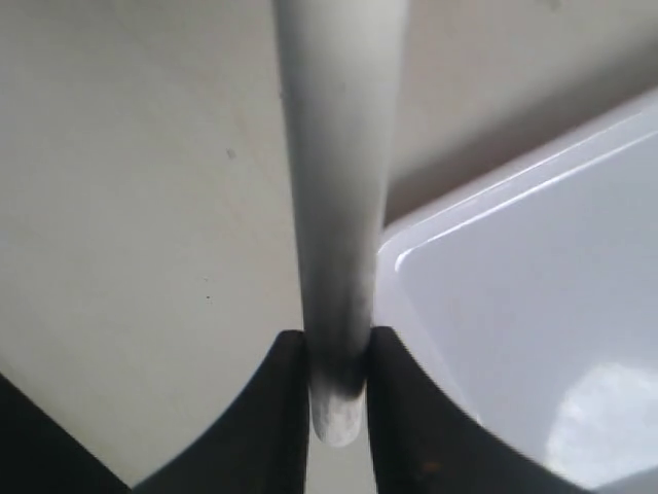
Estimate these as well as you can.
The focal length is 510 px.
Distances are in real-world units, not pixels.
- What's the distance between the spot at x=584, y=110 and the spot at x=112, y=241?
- Approx. 21.2 cm
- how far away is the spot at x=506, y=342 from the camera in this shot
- Approx. 23.4 cm
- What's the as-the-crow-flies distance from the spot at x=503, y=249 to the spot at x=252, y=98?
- Approx. 12.4 cm
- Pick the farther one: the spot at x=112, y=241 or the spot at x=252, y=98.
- The spot at x=112, y=241
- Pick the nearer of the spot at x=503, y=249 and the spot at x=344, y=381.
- The spot at x=344, y=381
